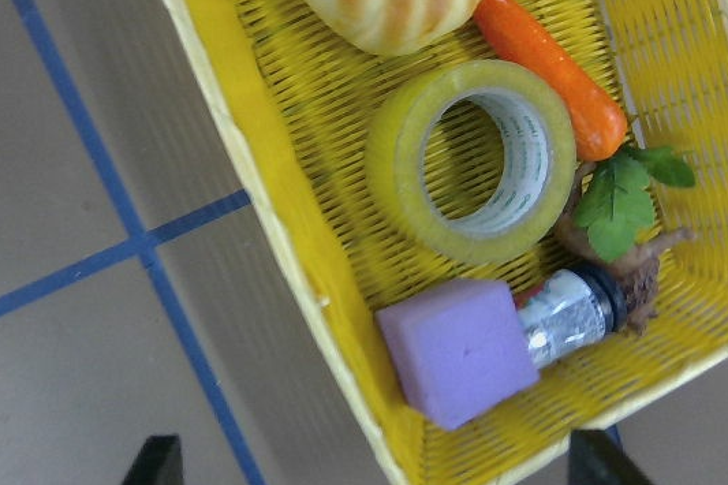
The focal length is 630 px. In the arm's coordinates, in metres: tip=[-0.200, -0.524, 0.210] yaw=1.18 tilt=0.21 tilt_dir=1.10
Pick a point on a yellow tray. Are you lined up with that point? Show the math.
Yellow tray: pixel (232, 105)
Where the gripper would land: (268, 278)
Offset right in the image ≈ -0.024 m
Offset up in the image ≈ 0.094 m
Image right, in the arm's axes = (cos(yaw), sin(yaw)) = (cos(1.18), sin(1.18)) = (0.381, 0.925)
Image up, in the arm's axes = (-sin(yaw), cos(yaw)) = (-0.925, 0.381)
Move = offset right × image right + offset up × image up = -0.024 × (0.381, 0.925) + 0.094 × (-0.925, 0.381) = (-0.096, 0.014) m
New position = tip + move = (-0.200, -0.524) + (-0.096, 0.014) = (-0.296, -0.510) m
Length of the move = √((-0.096)² + 0.014²) = 0.097 m
Lined up (within 0.02 m)? 0.097 ≥ 0.02, so no
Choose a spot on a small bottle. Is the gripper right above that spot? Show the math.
Small bottle: pixel (567, 312)
Where the gripper would land: (268, 278)
Offset right in the image ≈ 0.159 m
Offset up in the image ≈ -0.018 m
Image right, in the arm's axes = (cos(yaw), sin(yaw)) = (cos(1.18), sin(1.18)) = (0.381, 0.925)
Image up, in the arm's axes = (-sin(yaw), cos(yaw)) = (-0.925, 0.381)
Move = offset right × image right + offset up × image up = 0.159 × (0.381, 0.925) + (-0.018) × (-0.925, 0.381) = (0.077, 0.140) m
New position = tip + move = (-0.200, -0.524) + (0.077, 0.140) = (-0.123, -0.384) m
Length of the move = √(0.077² + 0.140²) = 0.160 m
Lined up (within 0.02 m)? 0.160 ≥ 0.02, so no
